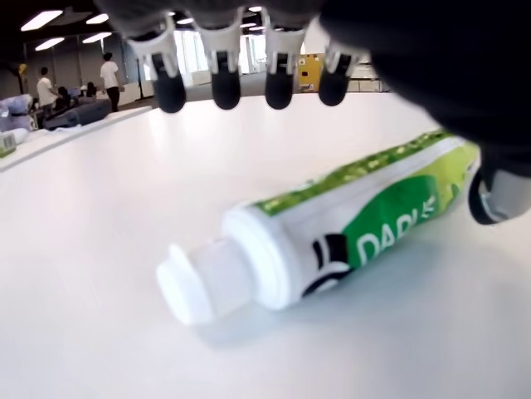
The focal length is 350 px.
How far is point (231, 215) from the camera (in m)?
0.07
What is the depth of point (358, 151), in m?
0.22
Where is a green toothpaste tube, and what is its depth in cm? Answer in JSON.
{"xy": [290, 244], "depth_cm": 7.0}
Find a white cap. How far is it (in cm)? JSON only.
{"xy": [205, 284], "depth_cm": 6.5}
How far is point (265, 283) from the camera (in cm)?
7.1
